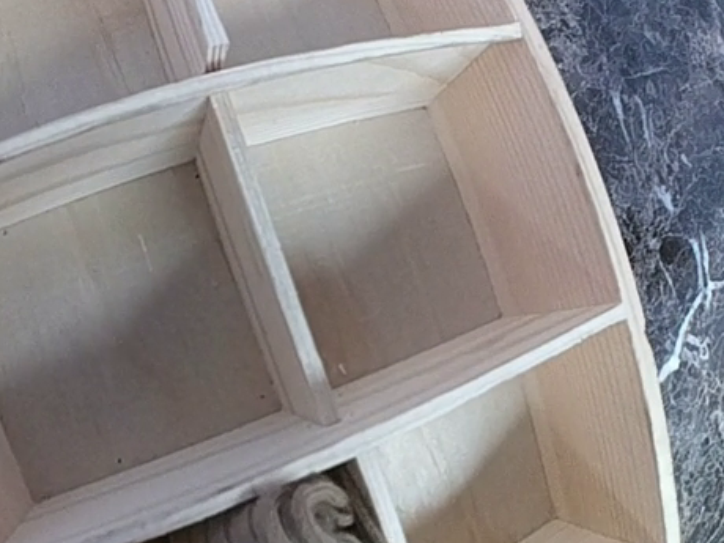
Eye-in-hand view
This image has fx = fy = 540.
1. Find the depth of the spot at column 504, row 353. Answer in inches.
4.6 inches
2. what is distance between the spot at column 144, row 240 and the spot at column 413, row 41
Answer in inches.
3.2 inches
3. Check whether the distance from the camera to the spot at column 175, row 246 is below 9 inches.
Yes
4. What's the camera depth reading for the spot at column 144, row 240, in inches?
5.1 inches
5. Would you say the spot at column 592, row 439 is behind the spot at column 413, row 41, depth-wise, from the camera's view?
Yes
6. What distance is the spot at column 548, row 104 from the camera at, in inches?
4.9 inches
